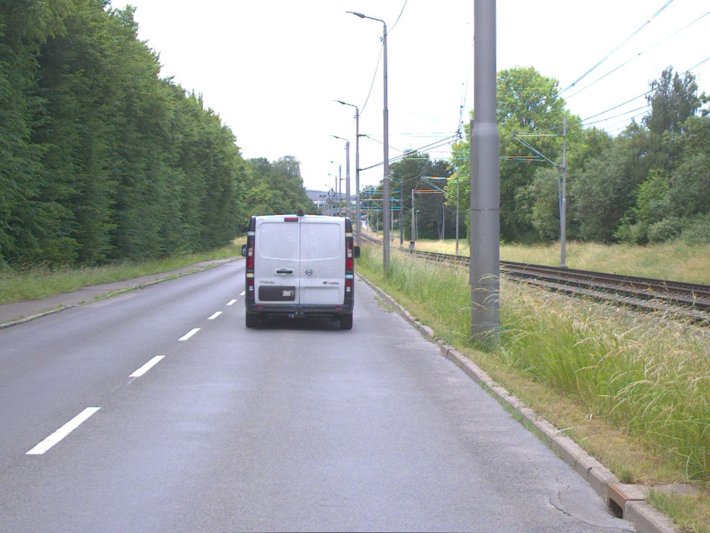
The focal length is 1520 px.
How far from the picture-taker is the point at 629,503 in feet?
28.7

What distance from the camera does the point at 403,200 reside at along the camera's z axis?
52.5 metres

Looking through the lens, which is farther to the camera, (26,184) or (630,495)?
(26,184)

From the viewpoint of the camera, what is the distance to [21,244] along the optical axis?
4574 cm

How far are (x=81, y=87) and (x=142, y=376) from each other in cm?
3618

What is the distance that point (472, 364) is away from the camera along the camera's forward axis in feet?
61.3

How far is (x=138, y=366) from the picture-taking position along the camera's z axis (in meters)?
18.4

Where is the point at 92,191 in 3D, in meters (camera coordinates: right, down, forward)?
(-9.76, -2.76, 56.46)

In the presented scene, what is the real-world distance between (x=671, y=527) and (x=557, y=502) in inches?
54.4

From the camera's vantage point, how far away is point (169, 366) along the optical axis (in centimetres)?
1840

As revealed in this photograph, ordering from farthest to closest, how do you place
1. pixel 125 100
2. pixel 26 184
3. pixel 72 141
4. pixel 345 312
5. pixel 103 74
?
pixel 125 100, pixel 103 74, pixel 72 141, pixel 26 184, pixel 345 312

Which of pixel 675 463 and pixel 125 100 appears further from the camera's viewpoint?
pixel 125 100

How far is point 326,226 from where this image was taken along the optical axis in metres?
24.9

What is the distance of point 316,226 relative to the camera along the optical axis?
24878 mm

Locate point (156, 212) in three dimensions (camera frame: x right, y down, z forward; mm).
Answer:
(-10051, -2692, 76954)

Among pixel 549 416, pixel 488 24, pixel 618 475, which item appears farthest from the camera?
pixel 488 24

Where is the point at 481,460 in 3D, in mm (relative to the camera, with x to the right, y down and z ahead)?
(900, 1368, 10822)

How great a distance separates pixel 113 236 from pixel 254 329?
3668 centimetres

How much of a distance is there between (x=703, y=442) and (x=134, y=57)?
5432 centimetres

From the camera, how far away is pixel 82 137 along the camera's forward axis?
181 ft

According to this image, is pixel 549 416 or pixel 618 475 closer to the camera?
pixel 618 475

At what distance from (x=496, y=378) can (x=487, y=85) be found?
655 centimetres

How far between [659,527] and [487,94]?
14.3 m
